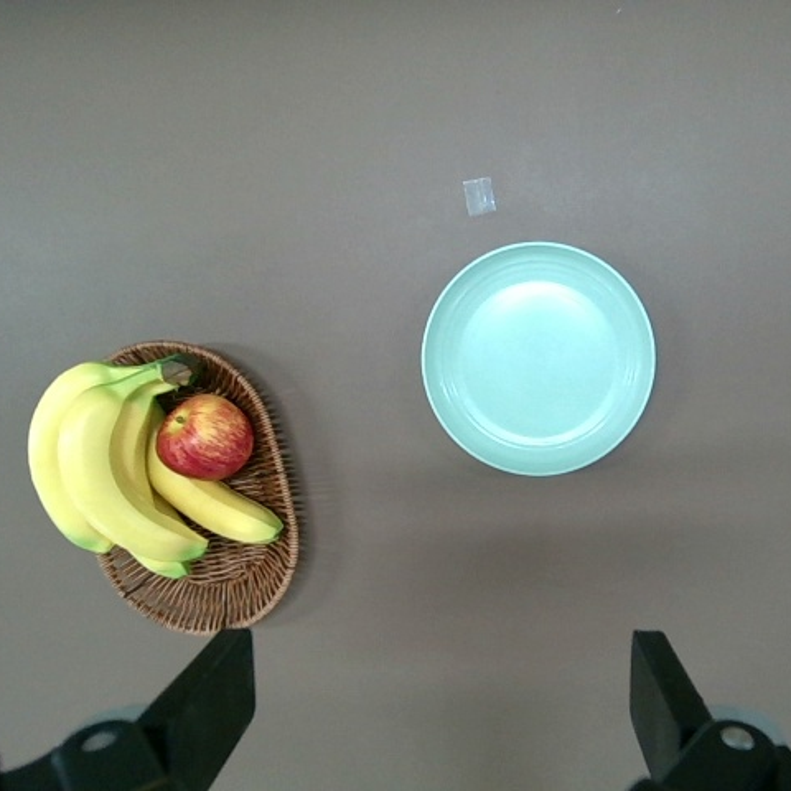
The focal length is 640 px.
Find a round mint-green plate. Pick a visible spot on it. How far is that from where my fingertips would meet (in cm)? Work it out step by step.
Where the fingertips would meet: pixel (444, 644), depth ~ 16.4 cm
Round mint-green plate: pixel (539, 341), depth ~ 55.5 cm
Ahead = object depth - fingertip depth = 55.5 - 16.4 = 39.1 cm
Right of the fingertips ~ 5.8 cm
Down from the fingertips ~ -11.5 cm
Straight-line distance = sqrt(ahead**2 + right**2 + down**2) = sqrt(39.1**2 + 5.8**2 + (-11.5)**2) = 41.2 cm
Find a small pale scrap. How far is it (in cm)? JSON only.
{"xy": [477, 188], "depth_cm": 54.9}
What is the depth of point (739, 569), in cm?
56.8
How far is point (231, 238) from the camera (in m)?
0.579
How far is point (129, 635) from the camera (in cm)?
64.8
